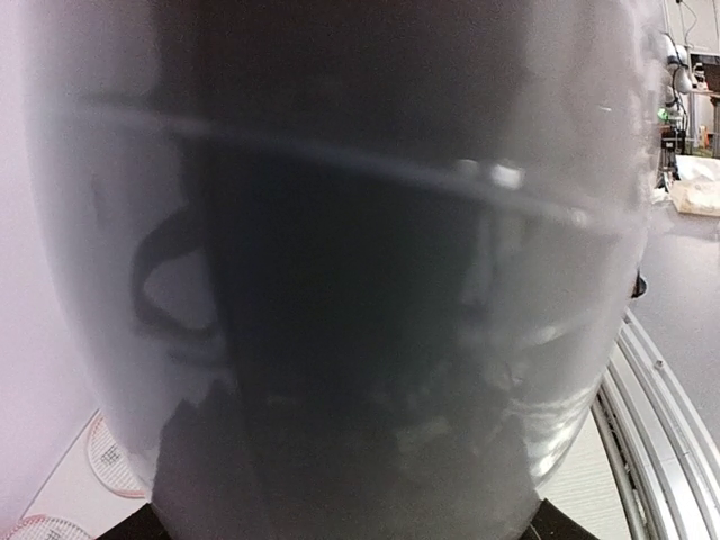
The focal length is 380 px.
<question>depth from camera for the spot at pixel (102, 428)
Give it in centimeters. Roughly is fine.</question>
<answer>47 cm</answer>
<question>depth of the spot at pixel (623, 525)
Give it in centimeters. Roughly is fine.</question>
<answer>21 cm</answer>
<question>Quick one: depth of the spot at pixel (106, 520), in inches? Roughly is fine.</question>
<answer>13 in</answer>
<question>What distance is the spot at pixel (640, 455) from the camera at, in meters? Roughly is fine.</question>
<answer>0.26 m</answer>
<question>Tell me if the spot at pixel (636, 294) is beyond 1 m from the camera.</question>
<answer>no</answer>
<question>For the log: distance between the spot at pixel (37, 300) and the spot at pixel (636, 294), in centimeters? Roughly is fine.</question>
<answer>91 cm</answer>
